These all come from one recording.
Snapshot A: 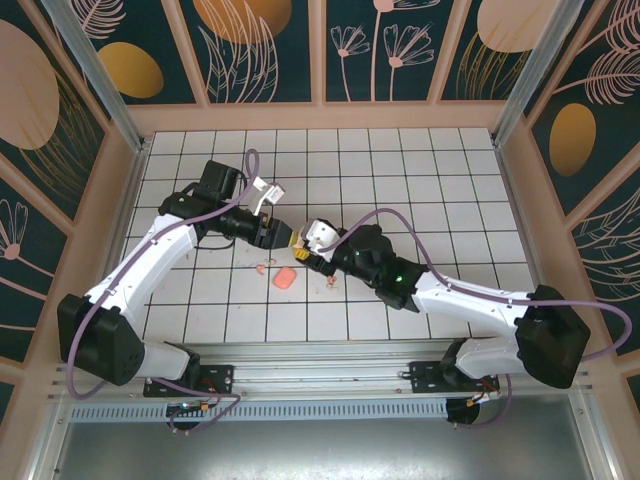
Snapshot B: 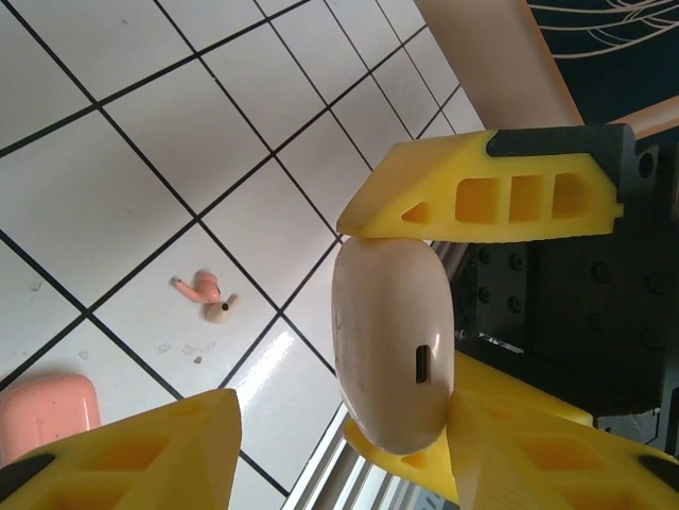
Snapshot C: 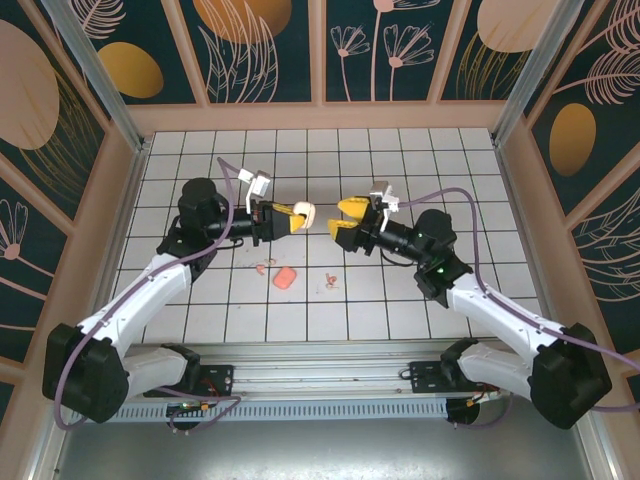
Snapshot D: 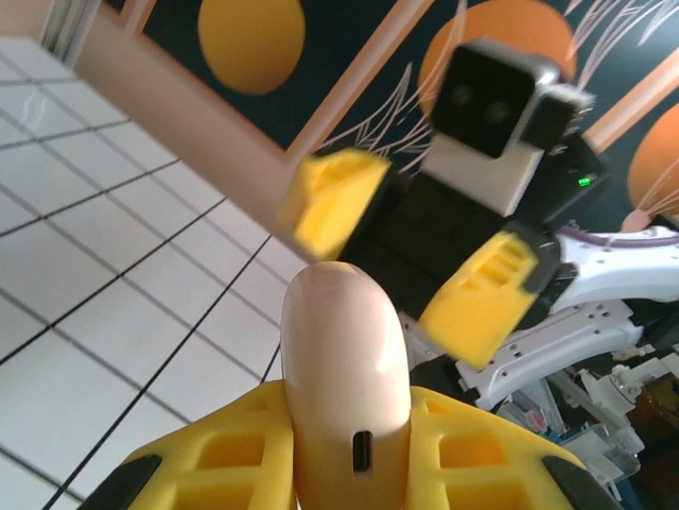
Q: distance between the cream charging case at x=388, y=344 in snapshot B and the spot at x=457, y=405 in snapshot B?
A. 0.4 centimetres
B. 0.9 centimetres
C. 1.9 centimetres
C
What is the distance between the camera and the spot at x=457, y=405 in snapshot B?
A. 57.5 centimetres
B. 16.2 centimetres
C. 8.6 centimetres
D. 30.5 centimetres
C
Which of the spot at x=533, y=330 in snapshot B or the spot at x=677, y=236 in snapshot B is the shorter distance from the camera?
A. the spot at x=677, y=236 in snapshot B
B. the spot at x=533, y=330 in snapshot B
A
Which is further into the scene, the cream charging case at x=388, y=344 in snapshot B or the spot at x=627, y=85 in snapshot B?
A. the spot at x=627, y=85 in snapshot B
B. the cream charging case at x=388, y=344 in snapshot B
A
